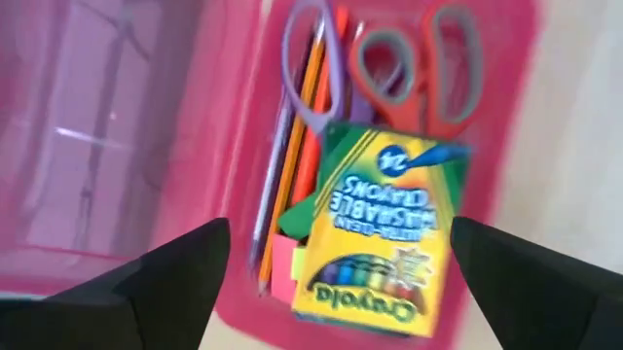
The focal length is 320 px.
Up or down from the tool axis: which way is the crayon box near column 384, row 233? Down.
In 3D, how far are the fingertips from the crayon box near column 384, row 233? 49 mm.
